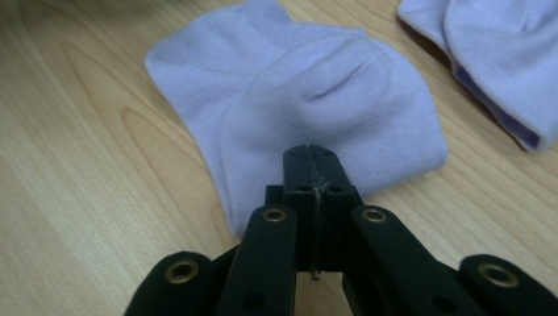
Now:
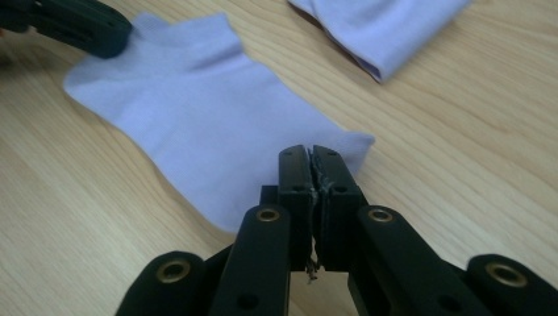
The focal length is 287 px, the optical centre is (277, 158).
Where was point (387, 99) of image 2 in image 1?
[537, 176]
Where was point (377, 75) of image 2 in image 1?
[528, 142]
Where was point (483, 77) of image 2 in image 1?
out of view
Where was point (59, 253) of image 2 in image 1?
out of view
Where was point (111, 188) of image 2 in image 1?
hidden
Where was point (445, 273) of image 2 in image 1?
on the gripper
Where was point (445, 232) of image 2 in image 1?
out of view
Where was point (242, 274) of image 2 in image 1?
on the gripper
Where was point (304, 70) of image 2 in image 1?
hidden
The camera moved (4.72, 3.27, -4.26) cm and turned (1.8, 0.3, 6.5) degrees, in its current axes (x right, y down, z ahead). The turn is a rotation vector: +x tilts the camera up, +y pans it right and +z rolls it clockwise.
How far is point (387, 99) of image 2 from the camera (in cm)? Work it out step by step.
Match in image 1: (537, 176)
Lens distortion: small
With the camera's turn undone = (537, 176) rotated by (-1.8, -0.3, -6.5) degrees = (535, 156)
Parallax in x = 535 - 387 = 148 px
Pixels from centre = 535 - 277 = 258 px
Depth = (focal length * move right - pixels from centre * move ahead) / parallax = (287 * 4.72 - 258 * (-4.26)) / 148 = (1354.64 - (-1099.08)) / 148 = 2453.72 / 148 = 16.6 cm
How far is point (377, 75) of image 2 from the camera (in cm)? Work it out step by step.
Match in image 1: (528, 142)
Lens distortion: small
With the camera's turn undone = (528, 142) rotated by (-1.8, -0.3, -6.5) degrees = (522, 123)
Parallax in x = 522 - 377 = 145 px
Pixels from centre = 522 - 277 = 245 px
Depth = (focal length * move right - pixels from centre * move ahead) / parallax = (287 * 4.72 - 245 * (-4.26)) / 145 = (1354.64 - (-1043.7)) / 145 = 2398.34 / 145 = 16.5 cm
